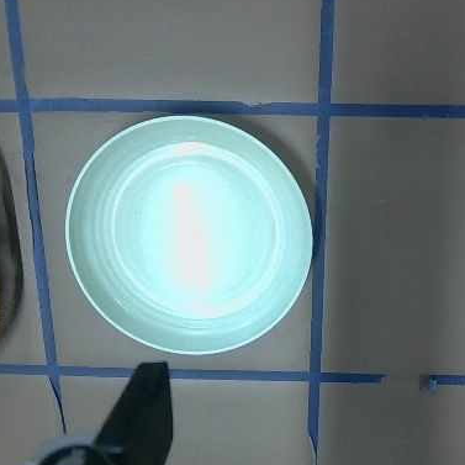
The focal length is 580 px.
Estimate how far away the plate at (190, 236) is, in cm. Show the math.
Physical size ≈ 19.6 cm
Opposite edges: (101, 147), (276, 323)
Size in the image = √((276 − 101)² + (323 − 147)²) = 248 px
Depth = focal length × physical size / size in the image = 580 × 19.6 / 248 = 45.8 cm
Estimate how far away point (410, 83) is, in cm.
44.6
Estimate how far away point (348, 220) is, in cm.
47.8
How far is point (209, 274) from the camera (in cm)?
48.5
